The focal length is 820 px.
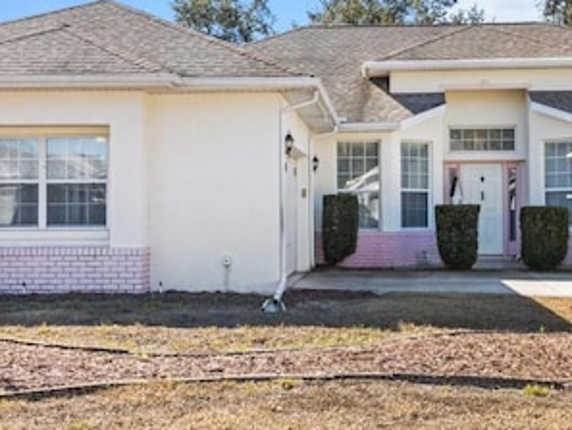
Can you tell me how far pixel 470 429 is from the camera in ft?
17.4

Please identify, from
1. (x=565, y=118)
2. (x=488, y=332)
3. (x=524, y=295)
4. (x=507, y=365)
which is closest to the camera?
(x=507, y=365)

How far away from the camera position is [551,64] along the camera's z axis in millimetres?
18485

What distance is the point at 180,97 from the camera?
489 inches

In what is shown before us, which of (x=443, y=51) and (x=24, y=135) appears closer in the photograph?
(x=24, y=135)

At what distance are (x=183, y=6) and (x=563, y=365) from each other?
35561mm

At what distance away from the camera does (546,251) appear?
16.5 m

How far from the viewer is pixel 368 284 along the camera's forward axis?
46.3ft

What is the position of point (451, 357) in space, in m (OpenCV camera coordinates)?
(1.49, 1.28, 7.32)

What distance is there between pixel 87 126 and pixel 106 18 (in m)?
3.59

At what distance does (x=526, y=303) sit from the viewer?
1108 centimetres

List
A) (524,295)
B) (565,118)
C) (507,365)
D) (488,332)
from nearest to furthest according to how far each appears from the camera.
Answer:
(507,365), (488,332), (524,295), (565,118)

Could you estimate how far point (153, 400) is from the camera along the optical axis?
6.10 meters

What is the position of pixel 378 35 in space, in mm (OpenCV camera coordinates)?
(2622, -5065, 22932)

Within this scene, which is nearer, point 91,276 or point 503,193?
point 91,276

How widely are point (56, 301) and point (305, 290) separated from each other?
3.75 meters

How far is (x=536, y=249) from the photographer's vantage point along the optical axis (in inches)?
651

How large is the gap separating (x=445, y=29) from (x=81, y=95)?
43.7 feet

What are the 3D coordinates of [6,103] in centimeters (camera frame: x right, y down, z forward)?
(-407, -164, 1220)

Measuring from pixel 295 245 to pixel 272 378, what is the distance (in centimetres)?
896

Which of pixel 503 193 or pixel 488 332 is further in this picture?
pixel 503 193

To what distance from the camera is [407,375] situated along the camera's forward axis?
662cm

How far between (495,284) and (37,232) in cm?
748
